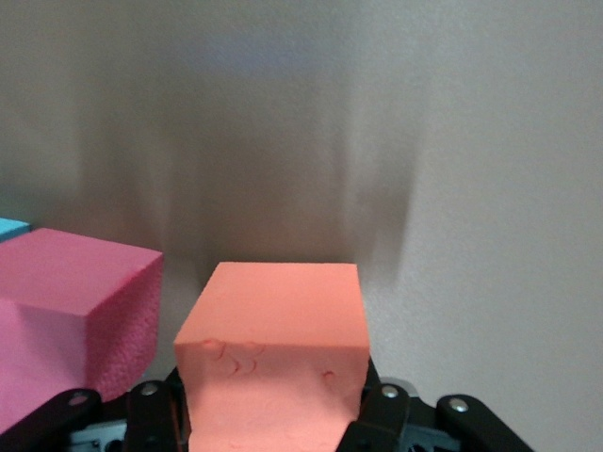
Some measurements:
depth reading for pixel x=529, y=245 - 162 millimetres.
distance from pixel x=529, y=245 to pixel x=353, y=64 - 111 millimetres.
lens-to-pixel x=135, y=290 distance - 149 millimetres.
